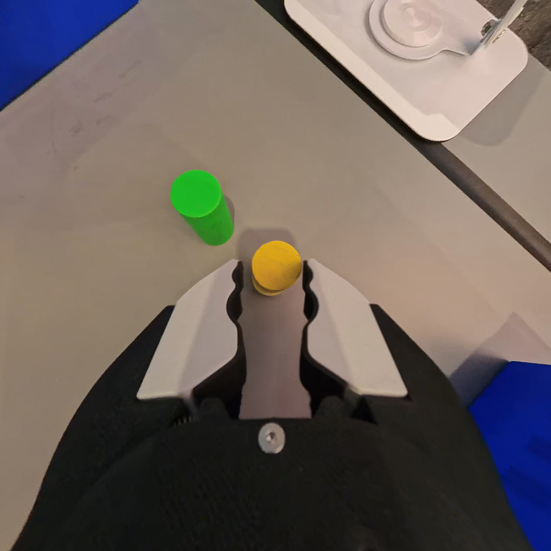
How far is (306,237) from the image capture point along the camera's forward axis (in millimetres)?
205

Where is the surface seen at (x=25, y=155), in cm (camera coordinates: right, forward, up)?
(-21.6, 20.1, 10.3)

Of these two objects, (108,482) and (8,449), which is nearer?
(108,482)

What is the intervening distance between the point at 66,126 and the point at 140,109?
0.066 meters

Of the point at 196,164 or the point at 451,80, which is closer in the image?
the point at 196,164

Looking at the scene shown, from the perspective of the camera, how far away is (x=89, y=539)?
38 millimetres

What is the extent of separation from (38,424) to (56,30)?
31.8cm

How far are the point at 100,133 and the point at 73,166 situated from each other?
0.124 feet

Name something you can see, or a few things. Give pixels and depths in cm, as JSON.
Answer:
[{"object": "grey table", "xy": [328, 178], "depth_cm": 21.4}, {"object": "green cylinder pillar", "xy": [200, 206], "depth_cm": 14.0}, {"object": "yellow cylinder pillar", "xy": [275, 270], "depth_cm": 13.6}]

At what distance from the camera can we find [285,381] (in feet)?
0.608

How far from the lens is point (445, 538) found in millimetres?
38

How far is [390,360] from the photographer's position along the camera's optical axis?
72 mm

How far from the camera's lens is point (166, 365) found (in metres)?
0.070

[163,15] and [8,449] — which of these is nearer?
[8,449]

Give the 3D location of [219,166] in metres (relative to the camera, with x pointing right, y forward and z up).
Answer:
(-0.050, 0.210, 0.098)

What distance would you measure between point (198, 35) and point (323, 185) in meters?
0.195

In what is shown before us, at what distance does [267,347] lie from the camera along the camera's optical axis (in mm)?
189

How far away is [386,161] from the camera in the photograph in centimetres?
22.0
